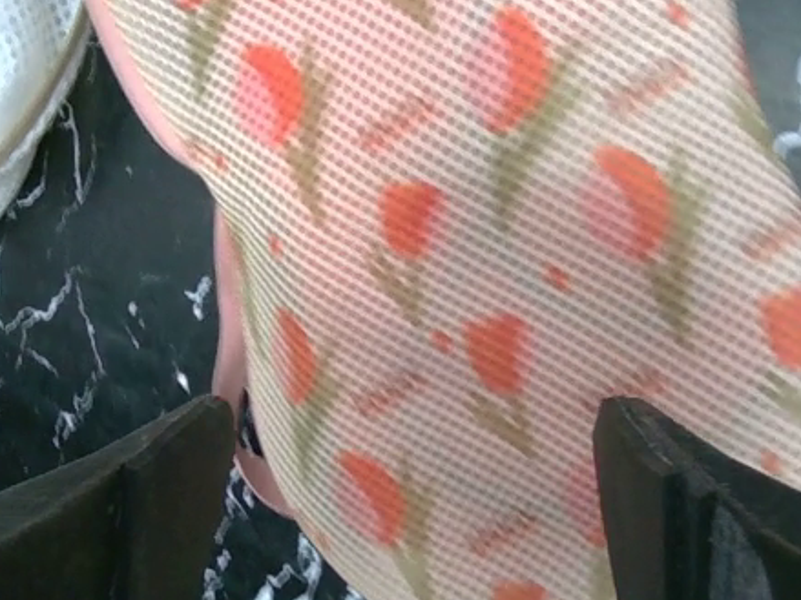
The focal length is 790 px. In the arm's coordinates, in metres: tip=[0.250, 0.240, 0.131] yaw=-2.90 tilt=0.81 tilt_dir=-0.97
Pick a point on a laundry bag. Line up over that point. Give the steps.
Laundry bag: at (424, 53)
Going straight down, the gripper lands at: (509, 353)
Error right in the image ≈ -0.021 m
Error up in the image ≈ 0.078 m
Image right, in the arm's axes = (cos(yaw), sin(yaw)) = (cos(-2.90), sin(-2.90)) = (-0.971, -0.239)
Image up, in the arm's axes = (-sin(yaw), cos(yaw)) = (0.239, -0.971)
Move = error right × image right + error up × image up = -0.021 × (-0.971, -0.239) + 0.078 × (0.239, -0.971) = (0.039, -0.071) m
Goal = tip + move = (0.250, 0.240) + (0.039, -0.071) = (0.289, 0.169) m
Length of the move = √(0.039² + (-0.071)²) = 0.081 m
Lined up before the move (within 0.02 m)? 0.081 ≥ 0.02, so no
